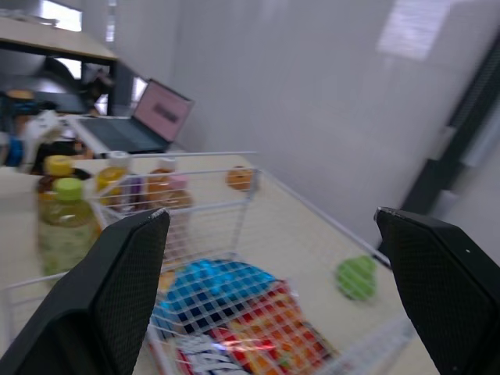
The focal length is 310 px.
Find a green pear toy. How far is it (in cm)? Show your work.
Pixel: (355, 275)
Edges: (355, 258), (355, 299)
Size in the image = 299 − 258 = 41 px
Real size ≈ 7.2 cm
Distance = focal length × real size / size in the image = 310 × 7.2 / 41 = 54.4 cm
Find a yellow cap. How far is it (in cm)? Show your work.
Pixel: (58, 164)
Edges: (58, 155), (58, 175)
Size in the image = 175 − 155 = 20 px
Real size ≈ 2.9 cm
Distance = focal length × real size / size in the image = 310 × 2.9 / 20 = 45.0 cm
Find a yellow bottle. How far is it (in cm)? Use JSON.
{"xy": [119, 159], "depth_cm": 47.8}
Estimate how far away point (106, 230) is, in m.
0.076
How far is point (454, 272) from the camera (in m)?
0.067
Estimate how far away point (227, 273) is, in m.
0.384
